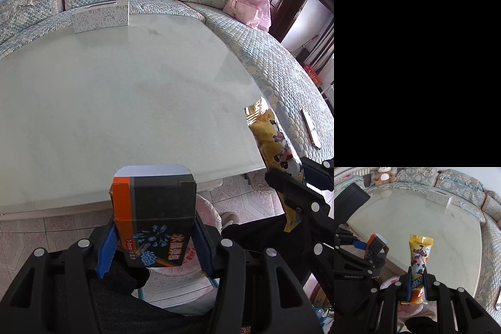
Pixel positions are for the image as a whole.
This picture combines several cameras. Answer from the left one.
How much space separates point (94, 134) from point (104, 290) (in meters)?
0.30

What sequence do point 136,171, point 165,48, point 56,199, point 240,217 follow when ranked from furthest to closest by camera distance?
1. point 240,217
2. point 165,48
3. point 56,199
4. point 136,171

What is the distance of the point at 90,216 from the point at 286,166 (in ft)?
2.22

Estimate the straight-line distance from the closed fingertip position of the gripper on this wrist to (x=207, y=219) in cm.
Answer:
38.1

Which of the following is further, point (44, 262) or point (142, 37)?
point (142, 37)

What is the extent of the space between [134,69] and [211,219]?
436mm

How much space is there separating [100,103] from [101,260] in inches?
9.71

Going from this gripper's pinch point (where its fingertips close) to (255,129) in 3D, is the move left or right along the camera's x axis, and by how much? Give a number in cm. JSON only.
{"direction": "right", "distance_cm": 6.8}

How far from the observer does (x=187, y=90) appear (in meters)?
0.27

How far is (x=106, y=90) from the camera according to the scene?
24.8 centimetres

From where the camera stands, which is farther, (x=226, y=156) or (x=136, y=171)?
(x=226, y=156)

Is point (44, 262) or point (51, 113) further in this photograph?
point (51, 113)

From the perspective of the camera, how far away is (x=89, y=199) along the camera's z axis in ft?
0.63

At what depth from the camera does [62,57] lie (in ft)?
0.88

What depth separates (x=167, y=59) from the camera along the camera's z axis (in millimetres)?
299

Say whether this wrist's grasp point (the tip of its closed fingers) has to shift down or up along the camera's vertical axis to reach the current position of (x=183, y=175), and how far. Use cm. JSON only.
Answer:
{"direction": "up", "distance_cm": 3.5}

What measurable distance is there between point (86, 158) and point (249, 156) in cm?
26.7

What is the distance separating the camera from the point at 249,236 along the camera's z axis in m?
0.40

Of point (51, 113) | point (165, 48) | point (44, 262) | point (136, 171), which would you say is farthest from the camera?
point (165, 48)

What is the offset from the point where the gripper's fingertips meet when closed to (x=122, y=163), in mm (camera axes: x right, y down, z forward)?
(-51, -45, 84)

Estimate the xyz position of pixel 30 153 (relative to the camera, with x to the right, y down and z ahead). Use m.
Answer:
(-0.228, -0.026, 0.191)

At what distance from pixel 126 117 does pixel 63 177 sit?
0.13m

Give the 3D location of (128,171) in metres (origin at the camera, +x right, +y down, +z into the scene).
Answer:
(-0.024, 0.003, 0.095)

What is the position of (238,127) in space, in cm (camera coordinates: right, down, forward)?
(13.3, -7.4, 26.7)

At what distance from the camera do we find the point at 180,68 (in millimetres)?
293

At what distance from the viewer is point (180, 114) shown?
253 mm

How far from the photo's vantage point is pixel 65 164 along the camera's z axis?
198 millimetres
